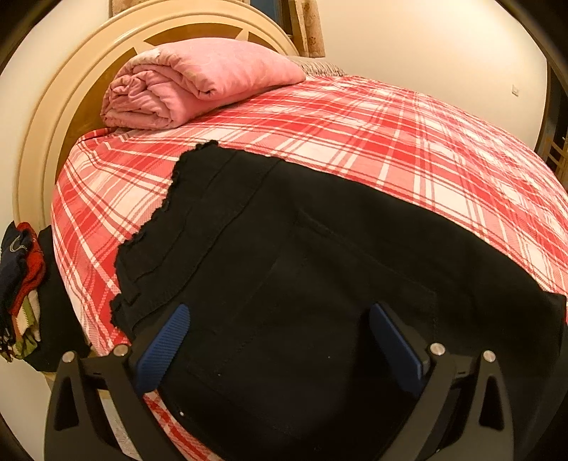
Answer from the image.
viewer distance to the surface at (342, 99): 0.457 m.
the surface at (352, 289) distance from viewpoint: 0.105 m.
closer to viewer the surface at (364, 266) vs the surface at (371, 71): The surface at (364, 266).
measured depth of the surface at (443, 276): 0.093 m.
estimated depth of the surface at (367, 281): 0.105 m.
dist the surface at (371, 71) to the surface at (367, 281): 1.914 m.
spatial distance the surface at (352, 289) to the surface at (364, 266): 0.014 m.
the surface at (427, 320) distance from viewpoint: 0.091 m.
